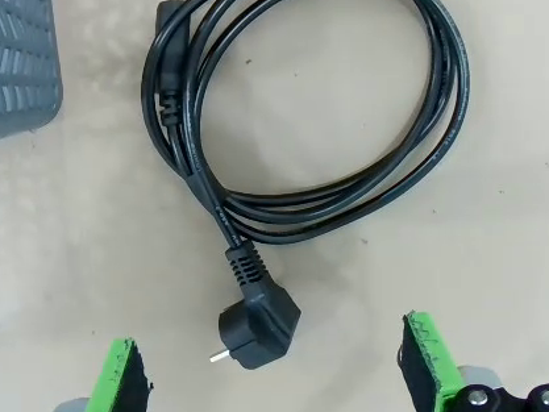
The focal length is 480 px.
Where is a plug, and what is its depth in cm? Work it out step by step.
Position in the image: (258, 327)
Edges: (236, 303), (300, 312)
Apparent size = sqrt((300 - 236)^2 + (312 - 303)^2) = 65 px
True size: about 3.4 cm
Depth = focal length * true size / apparent size = 480 * 3.4 / 65 = 25.1 cm
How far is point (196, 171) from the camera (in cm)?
22.6
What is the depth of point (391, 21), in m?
0.242
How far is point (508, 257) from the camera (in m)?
0.268
